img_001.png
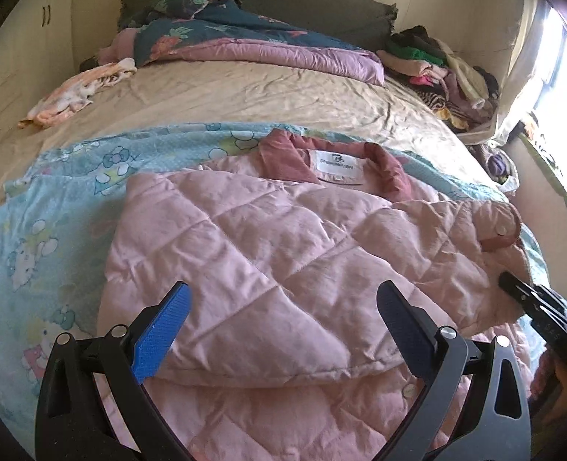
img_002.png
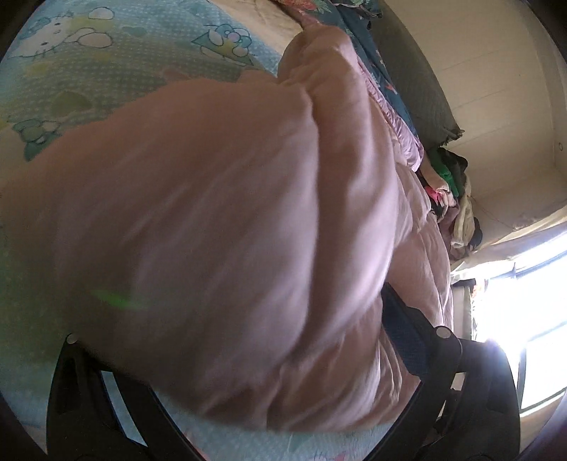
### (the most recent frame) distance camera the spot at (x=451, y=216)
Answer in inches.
53.5

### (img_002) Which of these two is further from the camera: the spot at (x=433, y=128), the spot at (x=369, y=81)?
spot at (x=433, y=128)

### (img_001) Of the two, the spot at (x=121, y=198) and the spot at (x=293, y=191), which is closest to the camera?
spot at (x=293, y=191)

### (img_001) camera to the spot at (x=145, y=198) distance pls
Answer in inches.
7.1

